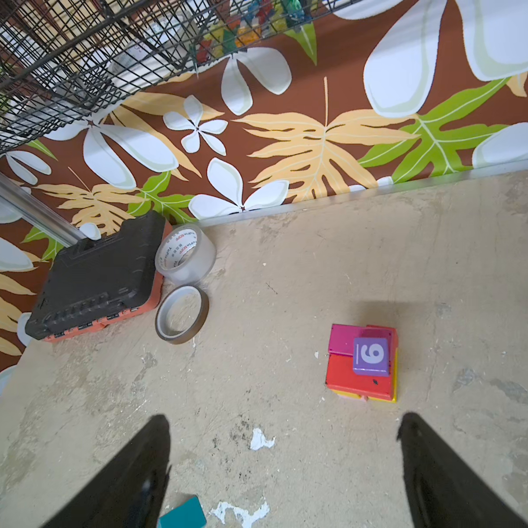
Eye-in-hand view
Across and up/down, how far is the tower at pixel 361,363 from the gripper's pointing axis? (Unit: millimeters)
73 mm right; 109 mm down.
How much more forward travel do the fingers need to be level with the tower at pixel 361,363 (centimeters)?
About 13.8 cm.
